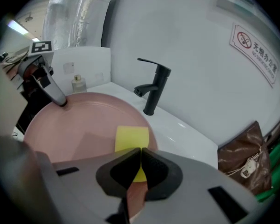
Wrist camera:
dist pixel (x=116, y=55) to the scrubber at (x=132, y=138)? 19.4 inches.
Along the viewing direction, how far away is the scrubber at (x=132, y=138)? 4.8 inches.
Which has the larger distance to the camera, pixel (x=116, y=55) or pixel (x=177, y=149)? Pixel (x=116, y=55).
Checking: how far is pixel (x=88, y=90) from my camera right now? 13.5 inches.
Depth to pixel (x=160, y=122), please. 10.2 inches.
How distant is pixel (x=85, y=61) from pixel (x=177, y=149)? 23.2 inches.
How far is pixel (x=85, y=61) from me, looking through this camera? 11.0 inches.
